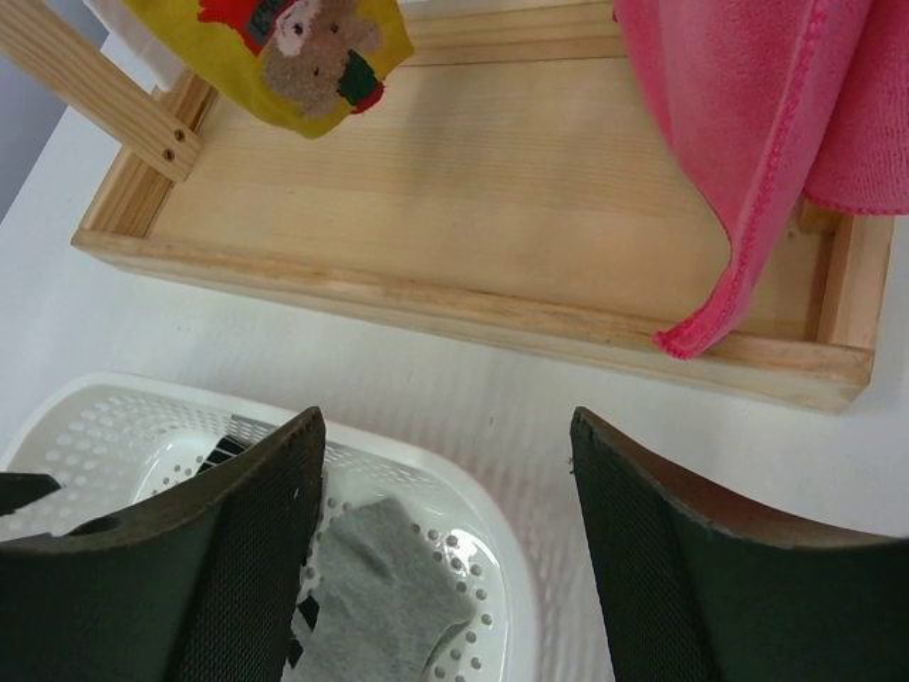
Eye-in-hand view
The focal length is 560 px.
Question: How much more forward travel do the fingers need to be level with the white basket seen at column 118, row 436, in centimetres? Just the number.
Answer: 12.0

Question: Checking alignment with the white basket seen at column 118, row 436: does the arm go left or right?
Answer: left

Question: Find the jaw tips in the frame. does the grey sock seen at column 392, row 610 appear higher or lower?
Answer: lower

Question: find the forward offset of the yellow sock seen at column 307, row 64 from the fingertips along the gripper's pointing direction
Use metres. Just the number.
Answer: 0.153

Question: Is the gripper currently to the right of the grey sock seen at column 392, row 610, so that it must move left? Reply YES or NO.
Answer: YES

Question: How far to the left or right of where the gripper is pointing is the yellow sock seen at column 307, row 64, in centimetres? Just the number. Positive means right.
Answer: -5.6

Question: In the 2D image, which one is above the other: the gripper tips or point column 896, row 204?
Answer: point column 896, row 204

